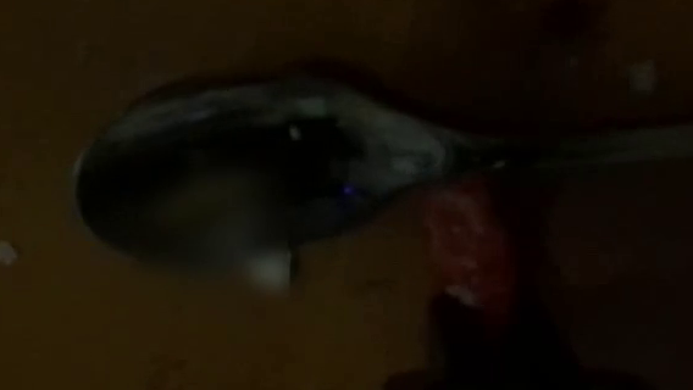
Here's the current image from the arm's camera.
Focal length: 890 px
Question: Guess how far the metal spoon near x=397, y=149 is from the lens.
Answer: Maybe 14.4 cm.

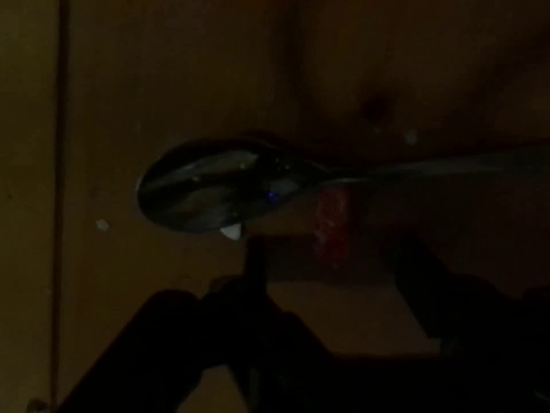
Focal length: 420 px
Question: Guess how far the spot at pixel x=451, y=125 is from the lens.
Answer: Maybe 14.4 cm.

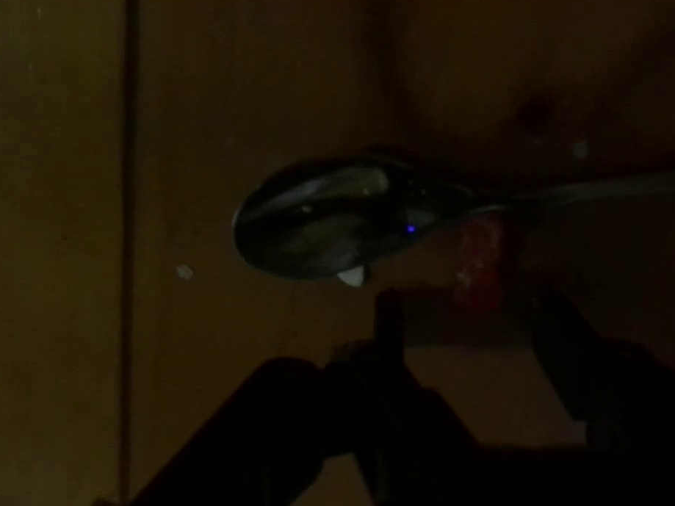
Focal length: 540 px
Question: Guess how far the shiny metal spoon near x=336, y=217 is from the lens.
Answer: Maybe 13.2 cm.

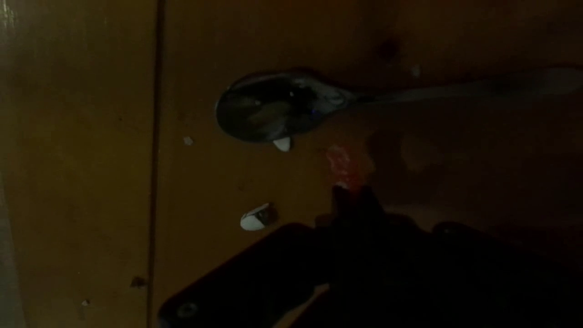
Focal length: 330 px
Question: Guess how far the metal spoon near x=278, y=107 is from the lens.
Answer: Maybe 14.7 cm.

